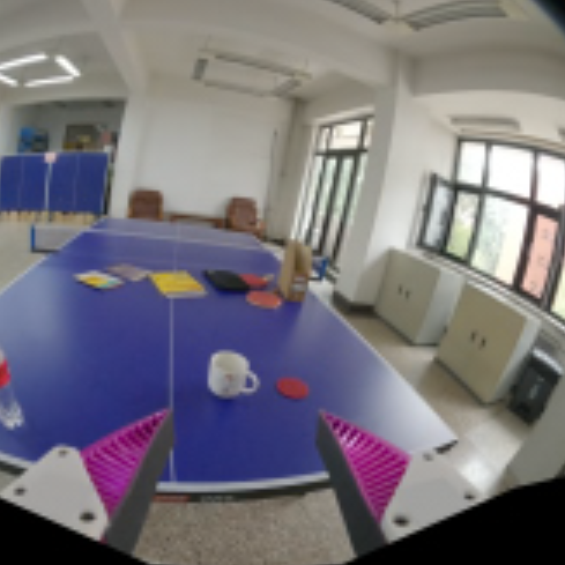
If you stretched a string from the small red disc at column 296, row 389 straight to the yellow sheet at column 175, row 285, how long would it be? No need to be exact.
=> Best guess: 0.8 m.
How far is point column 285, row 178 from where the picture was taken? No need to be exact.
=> 7.0 m, roughly.
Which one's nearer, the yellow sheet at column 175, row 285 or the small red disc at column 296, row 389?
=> Should be the small red disc.
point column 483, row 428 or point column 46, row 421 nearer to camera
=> Point column 46, row 421.
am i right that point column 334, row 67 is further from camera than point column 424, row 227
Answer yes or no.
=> no
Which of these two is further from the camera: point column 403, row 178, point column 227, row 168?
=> I'd go with point column 227, row 168.
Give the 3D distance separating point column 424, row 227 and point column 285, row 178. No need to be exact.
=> About 4.0 m.
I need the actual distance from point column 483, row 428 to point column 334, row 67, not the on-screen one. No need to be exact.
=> Best guess: 4.1 m.
